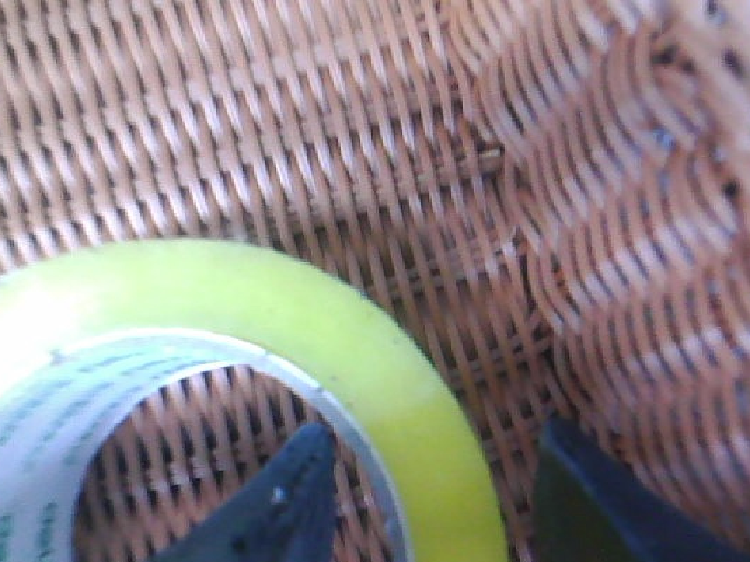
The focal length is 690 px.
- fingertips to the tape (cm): 6.1
